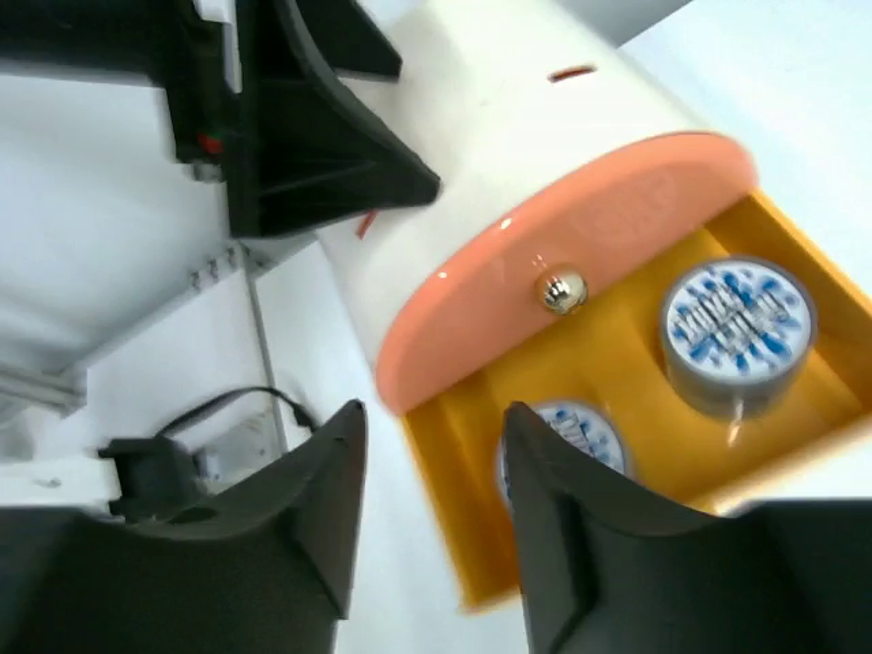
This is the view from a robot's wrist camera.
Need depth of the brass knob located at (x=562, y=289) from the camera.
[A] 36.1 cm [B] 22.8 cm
B
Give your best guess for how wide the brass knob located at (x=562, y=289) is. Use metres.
0.020 m.
